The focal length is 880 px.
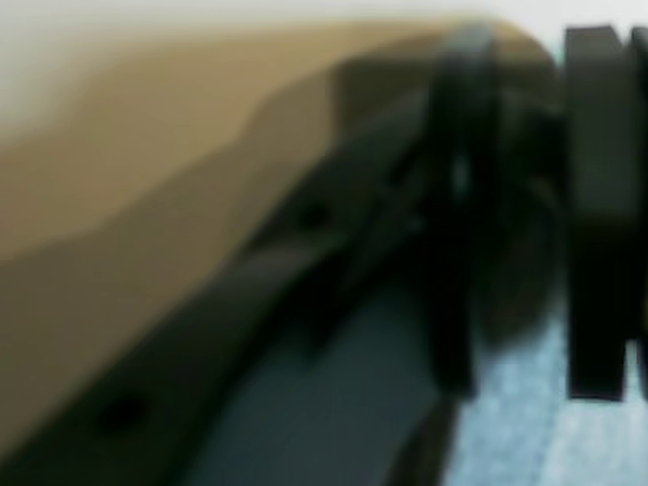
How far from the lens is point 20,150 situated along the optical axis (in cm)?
12.1

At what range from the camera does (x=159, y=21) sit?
116 mm

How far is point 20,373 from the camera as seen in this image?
12.9cm

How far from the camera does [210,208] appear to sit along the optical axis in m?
0.12

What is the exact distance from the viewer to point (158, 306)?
0.414ft

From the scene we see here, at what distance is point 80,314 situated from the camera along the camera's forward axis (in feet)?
0.41

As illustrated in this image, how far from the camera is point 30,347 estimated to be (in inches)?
5.03

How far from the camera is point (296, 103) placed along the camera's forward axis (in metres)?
0.12
